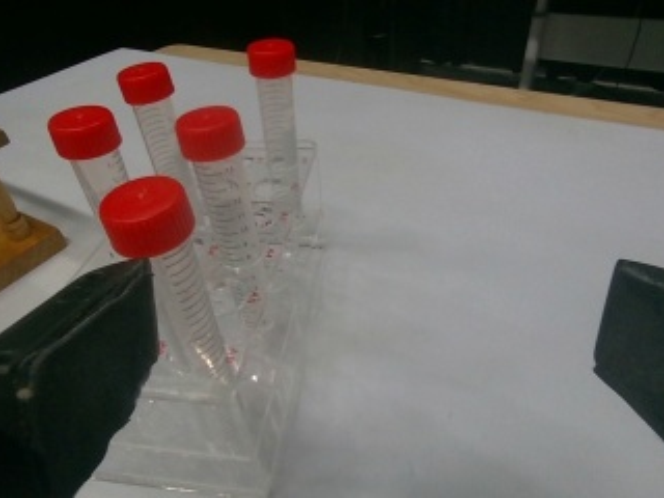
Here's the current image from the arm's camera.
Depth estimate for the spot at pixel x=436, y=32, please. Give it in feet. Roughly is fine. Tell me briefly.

7 ft or so.

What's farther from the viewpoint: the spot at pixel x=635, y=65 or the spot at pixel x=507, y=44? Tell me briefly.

The spot at pixel x=507, y=44, it's more distant.

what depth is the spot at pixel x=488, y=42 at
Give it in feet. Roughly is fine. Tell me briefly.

Close to 7 ft.

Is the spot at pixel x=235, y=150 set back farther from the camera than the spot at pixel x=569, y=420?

No.

